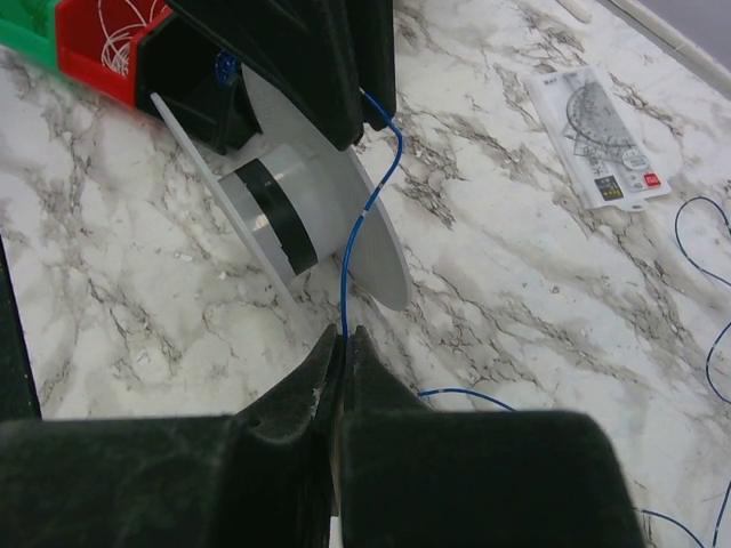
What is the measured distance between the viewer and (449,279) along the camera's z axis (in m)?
0.388

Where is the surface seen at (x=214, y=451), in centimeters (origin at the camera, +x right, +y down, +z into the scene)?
(-1.1, 1.3, 3.3)

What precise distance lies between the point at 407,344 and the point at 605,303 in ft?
0.555

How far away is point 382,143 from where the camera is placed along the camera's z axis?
457 mm

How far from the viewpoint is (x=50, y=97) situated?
51.9cm

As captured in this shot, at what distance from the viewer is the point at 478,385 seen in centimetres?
34.8

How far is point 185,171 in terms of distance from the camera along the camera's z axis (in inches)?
18.02

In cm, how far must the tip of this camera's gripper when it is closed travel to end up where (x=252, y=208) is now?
14.3

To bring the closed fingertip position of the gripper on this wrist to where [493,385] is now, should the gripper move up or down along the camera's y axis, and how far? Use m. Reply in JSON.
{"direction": "down", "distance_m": 0.065}

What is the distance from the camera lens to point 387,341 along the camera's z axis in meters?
0.368

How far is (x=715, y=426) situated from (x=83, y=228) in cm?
56.8

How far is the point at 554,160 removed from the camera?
17.13 inches

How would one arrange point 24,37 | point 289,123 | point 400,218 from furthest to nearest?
point 24,37 > point 400,218 > point 289,123

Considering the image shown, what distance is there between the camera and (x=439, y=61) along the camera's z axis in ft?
1.648

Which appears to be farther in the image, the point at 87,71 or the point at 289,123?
the point at 87,71

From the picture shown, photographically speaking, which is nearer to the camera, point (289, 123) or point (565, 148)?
point (289, 123)

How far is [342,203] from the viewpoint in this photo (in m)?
0.280

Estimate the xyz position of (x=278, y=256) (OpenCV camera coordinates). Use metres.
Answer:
(-0.055, -0.013, 0.272)

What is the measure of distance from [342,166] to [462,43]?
358 millimetres

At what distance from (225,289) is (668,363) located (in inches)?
14.54

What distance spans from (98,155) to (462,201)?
385 millimetres

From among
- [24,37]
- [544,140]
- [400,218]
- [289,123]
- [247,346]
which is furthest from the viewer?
[24,37]

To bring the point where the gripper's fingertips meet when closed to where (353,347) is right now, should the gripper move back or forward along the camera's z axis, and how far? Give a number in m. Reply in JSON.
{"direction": "back", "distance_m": 0.031}

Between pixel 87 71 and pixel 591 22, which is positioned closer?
pixel 87 71

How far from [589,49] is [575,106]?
9.4cm

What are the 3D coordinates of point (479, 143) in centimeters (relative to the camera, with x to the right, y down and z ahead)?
(11.1, -13.5, 44.9)

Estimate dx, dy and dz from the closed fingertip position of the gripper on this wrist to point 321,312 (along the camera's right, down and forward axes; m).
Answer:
(-0.035, 0.010, 0.233)
